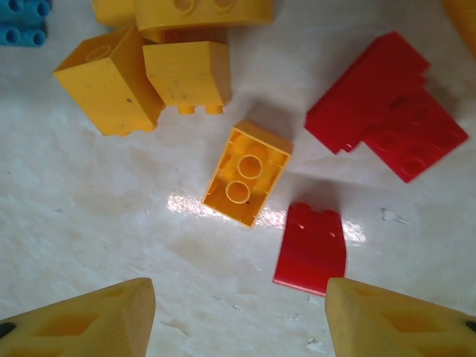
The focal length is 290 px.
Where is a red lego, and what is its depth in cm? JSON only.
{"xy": [313, 256], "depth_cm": 13.8}
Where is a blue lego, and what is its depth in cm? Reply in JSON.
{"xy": [22, 16], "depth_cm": 15.2}
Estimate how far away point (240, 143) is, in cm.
15.2
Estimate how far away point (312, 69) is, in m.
0.145
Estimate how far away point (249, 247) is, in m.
0.193
